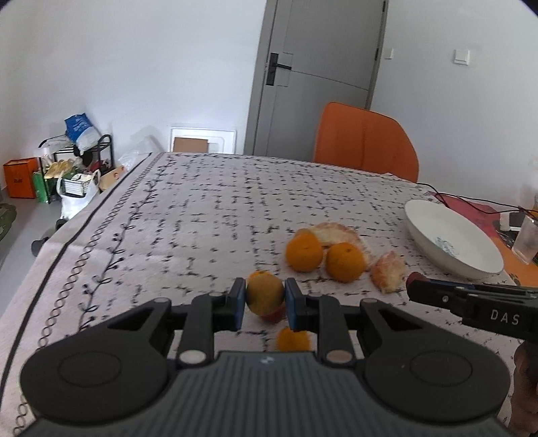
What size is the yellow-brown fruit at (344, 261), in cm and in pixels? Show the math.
True span ≈ 4.0 cm
Opposite edges: (330, 276), (358, 248)
Span in pixels = √((358 - 330)² + (276 - 248)²) = 40 px
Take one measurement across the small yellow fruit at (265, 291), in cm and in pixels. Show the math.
True span ≈ 2.5 cm
Opposite edges: (265, 272), (265, 315)
Span in pixels = 315 - 272 = 43 px
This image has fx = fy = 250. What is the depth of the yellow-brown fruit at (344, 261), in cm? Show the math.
Distance = focal length × true span / span in pixels = 250 × 4.0 / 40 = 25.0 cm
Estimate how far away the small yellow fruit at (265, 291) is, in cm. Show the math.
Distance = focal length × true span / span in pixels = 250 × 2.5 / 43 = 14.5 cm
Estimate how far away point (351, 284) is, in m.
0.248
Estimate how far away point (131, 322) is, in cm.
7.6
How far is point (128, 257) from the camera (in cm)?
22.6
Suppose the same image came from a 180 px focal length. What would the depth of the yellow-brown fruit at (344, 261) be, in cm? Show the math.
Distance = focal length × true span / span in pixels = 180 × 4.0 / 40 = 18.0 cm
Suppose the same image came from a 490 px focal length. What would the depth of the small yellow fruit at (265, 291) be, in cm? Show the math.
Distance = focal length × true span / span in pixels = 490 × 2.5 / 43 = 28.5 cm
